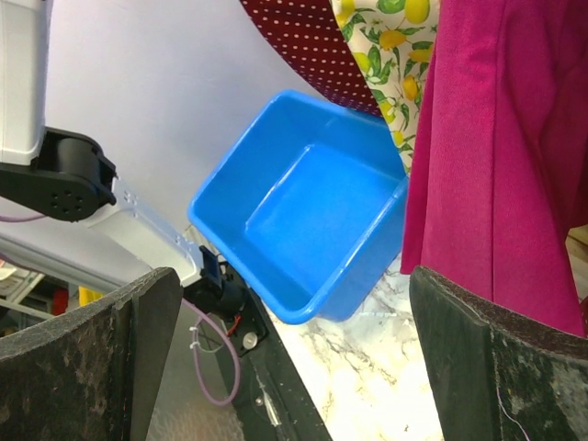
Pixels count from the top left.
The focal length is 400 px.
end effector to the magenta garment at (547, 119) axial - 105 millimeters
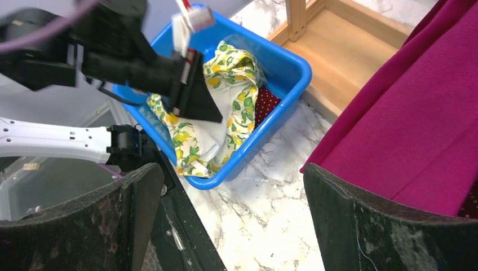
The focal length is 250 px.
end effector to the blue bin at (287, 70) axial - 341 millimeters
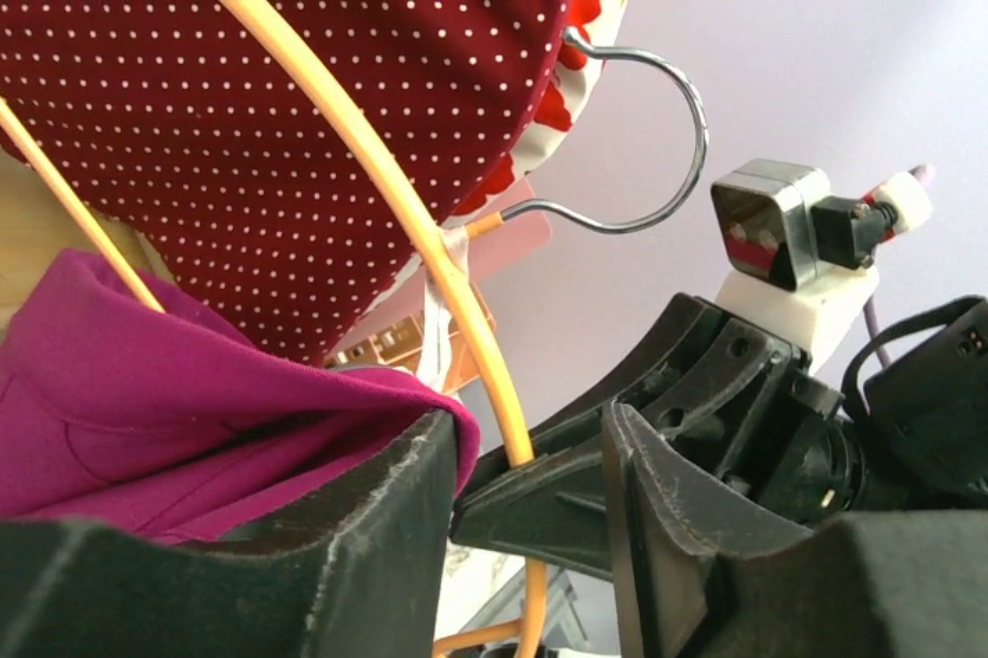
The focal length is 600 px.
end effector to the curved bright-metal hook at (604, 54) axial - 252 millimeters
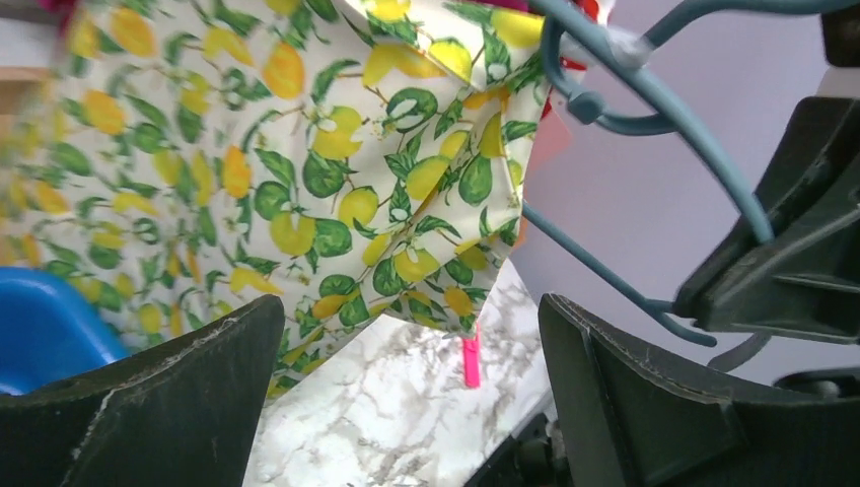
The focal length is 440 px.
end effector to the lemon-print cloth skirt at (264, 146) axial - 95 millimeters
